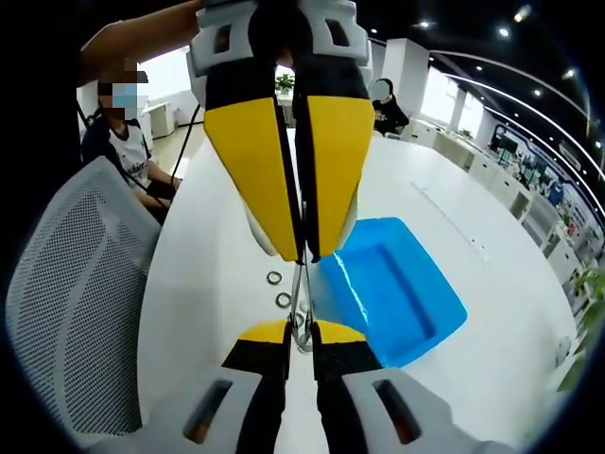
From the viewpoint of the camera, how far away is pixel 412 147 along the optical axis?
0.82m

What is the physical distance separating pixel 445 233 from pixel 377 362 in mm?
377

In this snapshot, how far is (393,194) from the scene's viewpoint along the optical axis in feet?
1.35

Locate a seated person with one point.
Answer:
[124, 137]

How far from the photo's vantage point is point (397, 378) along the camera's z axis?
0.167 ft

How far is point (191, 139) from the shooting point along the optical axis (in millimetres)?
2794

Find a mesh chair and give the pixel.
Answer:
[77,303]

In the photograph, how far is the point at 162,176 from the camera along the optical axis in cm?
73.6

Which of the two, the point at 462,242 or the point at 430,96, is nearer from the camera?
the point at 462,242

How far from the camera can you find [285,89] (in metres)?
2.50

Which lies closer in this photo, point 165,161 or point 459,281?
point 459,281

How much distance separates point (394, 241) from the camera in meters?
0.26

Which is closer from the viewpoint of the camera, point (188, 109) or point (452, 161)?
point (452, 161)

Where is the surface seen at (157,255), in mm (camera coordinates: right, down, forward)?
(-204, 33, 222)

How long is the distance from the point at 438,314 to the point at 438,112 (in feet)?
18.21

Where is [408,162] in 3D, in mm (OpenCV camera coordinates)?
(369, -247, 612)

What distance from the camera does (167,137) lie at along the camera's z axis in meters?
2.99

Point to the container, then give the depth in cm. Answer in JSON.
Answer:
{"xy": [388, 288], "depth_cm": 22.8}

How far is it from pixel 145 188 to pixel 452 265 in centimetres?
104.7

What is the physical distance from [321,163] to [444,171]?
0.84 meters
